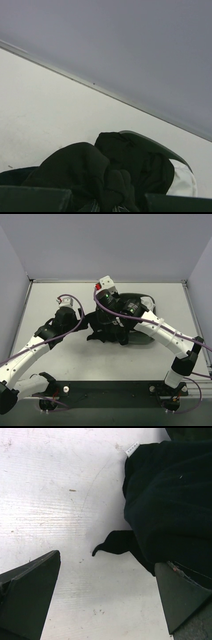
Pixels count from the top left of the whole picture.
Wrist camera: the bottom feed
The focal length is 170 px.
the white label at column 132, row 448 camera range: 353 mm
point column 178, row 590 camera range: 93 mm
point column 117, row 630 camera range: 338 mm
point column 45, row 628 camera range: 303 mm
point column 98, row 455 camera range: 334 mm
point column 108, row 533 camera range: 336 mm
